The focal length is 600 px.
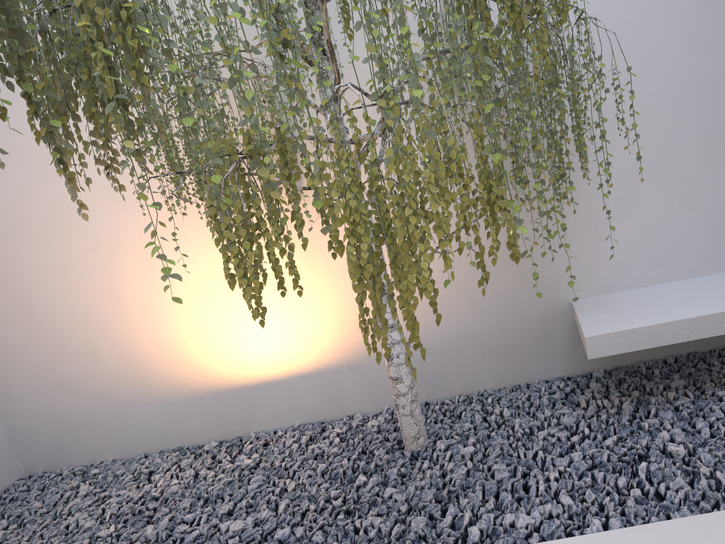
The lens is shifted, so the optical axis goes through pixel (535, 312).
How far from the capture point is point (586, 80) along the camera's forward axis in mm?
2914

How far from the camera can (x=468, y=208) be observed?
1.69 metres

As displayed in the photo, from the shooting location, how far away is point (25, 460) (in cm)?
336

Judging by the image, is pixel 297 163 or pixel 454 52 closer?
pixel 454 52

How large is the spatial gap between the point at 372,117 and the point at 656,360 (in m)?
1.95

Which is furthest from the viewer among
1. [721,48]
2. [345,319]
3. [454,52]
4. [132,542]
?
[345,319]

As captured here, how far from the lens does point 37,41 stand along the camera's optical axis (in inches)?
65.9

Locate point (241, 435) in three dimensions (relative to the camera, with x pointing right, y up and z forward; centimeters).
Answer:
(-161, -69, 334)

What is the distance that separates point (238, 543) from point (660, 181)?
2454 mm

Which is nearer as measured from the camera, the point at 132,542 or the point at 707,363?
the point at 132,542

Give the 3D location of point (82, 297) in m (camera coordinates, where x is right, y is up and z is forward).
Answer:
(-2.36, 0.08, 3.14)

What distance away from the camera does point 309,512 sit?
236 cm

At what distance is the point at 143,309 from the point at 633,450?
2659 mm

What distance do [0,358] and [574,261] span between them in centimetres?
312

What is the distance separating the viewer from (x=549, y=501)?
212cm

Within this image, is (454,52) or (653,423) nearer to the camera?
(454,52)

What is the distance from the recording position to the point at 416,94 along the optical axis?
1403 millimetres

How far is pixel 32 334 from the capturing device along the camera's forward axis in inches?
125

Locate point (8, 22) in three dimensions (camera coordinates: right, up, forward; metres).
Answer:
(-1.32, 0.73, 1.49)

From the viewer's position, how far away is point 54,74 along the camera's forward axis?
6.31 feet

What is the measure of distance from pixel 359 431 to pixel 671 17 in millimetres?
2548

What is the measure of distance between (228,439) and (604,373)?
213 centimetres

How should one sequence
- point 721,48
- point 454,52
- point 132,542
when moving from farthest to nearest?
point 721,48, point 132,542, point 454,52
